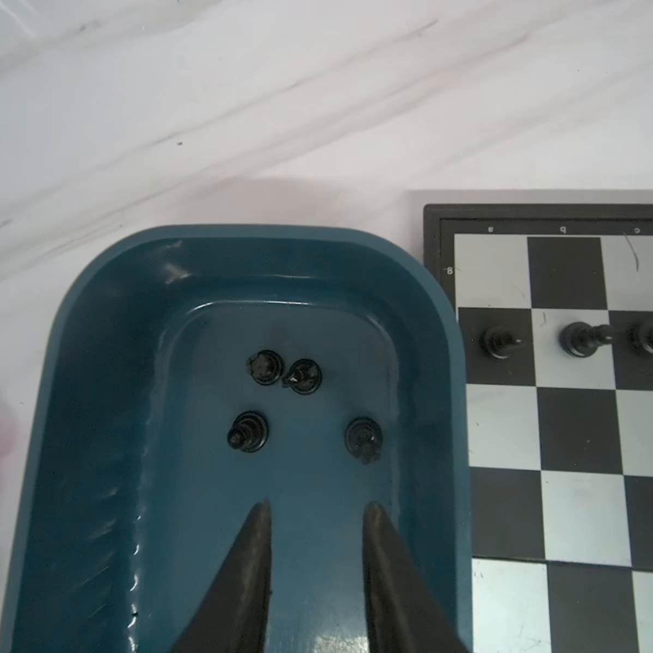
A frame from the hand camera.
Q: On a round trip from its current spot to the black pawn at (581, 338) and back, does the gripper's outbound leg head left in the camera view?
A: no
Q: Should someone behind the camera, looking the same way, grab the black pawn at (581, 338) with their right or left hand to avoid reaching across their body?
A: right
